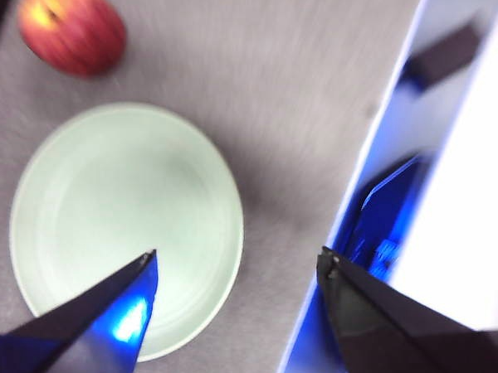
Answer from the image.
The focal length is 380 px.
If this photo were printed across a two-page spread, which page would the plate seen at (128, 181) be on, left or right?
left

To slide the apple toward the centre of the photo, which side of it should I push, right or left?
left

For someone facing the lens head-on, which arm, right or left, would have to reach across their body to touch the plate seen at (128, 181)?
left

